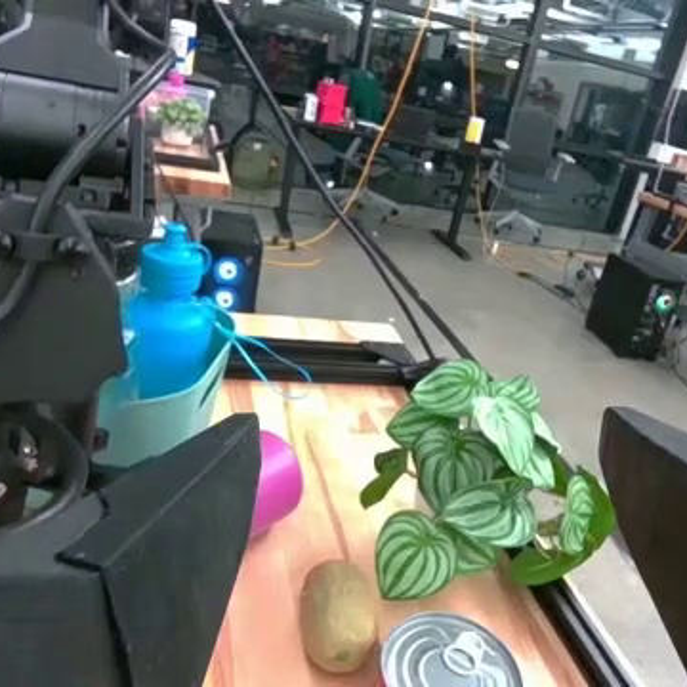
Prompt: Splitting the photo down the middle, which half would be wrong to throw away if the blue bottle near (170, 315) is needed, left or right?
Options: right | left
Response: left

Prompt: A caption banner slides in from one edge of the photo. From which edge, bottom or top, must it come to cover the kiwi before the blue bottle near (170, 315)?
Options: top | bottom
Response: bottom

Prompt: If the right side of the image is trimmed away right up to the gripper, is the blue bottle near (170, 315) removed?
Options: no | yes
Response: no

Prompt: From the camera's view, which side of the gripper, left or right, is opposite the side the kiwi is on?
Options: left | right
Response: right

